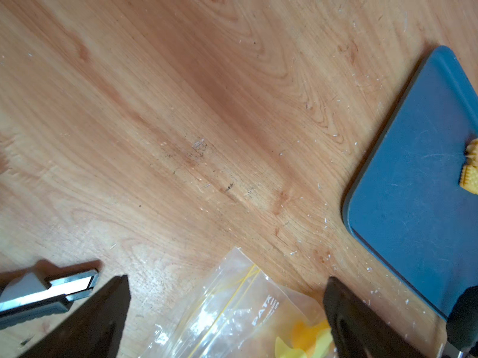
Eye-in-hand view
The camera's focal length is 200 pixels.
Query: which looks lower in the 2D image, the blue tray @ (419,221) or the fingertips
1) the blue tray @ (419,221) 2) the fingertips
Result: 2
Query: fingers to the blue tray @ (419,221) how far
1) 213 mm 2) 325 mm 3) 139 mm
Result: 2
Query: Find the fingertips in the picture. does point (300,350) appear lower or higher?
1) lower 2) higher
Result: 1
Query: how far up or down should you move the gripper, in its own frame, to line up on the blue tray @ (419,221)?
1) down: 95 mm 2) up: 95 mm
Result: 1
